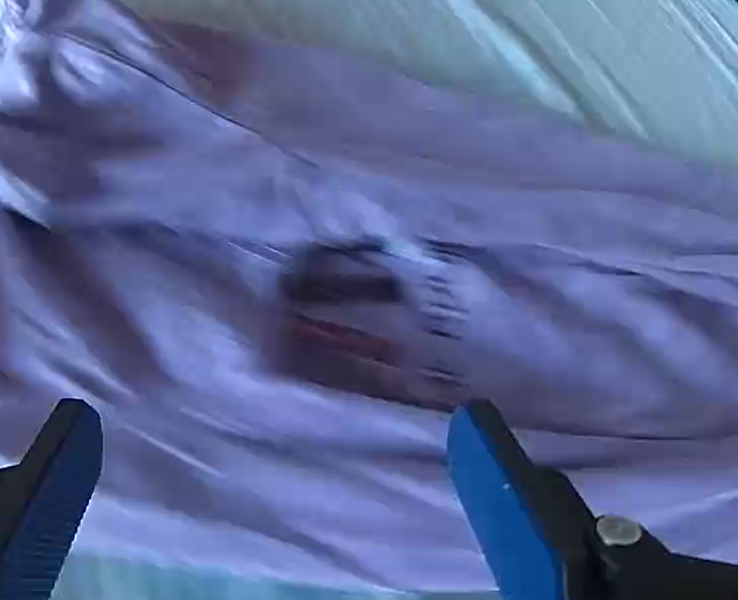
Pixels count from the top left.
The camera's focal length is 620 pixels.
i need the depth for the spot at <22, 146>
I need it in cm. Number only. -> 22.7
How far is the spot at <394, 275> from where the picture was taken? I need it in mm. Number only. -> 254
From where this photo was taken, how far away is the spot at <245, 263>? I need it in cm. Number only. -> 24.0
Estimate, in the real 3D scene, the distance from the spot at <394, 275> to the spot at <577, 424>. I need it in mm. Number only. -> 98
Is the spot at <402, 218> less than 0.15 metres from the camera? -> no
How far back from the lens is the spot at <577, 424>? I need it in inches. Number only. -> 9.5
